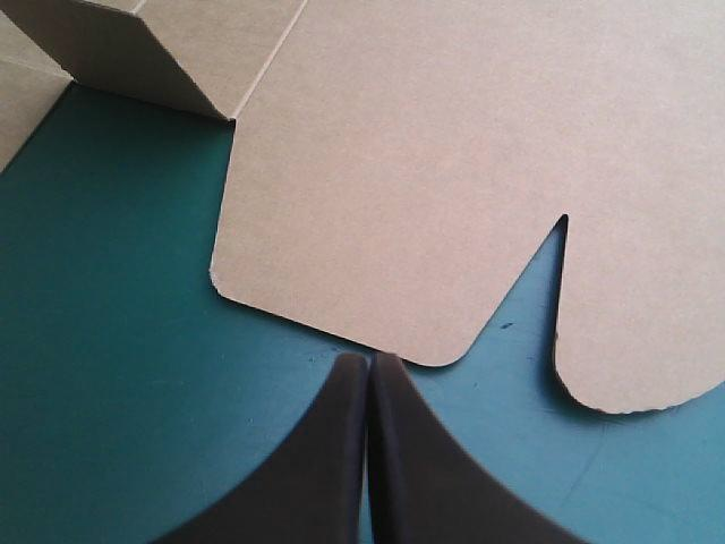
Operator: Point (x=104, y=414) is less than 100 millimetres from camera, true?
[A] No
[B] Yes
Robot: A
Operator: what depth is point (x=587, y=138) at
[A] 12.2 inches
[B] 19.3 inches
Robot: A
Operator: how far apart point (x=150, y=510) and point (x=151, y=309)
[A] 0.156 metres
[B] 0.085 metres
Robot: B
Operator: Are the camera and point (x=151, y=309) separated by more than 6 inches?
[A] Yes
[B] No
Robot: A
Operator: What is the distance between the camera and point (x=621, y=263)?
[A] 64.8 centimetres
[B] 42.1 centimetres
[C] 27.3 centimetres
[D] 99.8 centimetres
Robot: C
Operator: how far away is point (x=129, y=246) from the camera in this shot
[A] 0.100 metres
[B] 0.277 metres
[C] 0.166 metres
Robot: B
